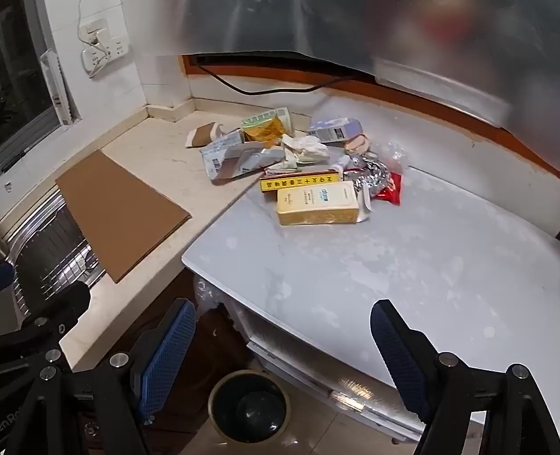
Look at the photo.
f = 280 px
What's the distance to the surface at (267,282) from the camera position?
About 15.4 inches

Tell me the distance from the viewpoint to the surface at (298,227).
About 17.9 inches

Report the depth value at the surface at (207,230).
About 18.4 inches

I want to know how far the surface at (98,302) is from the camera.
About 14.8 inches

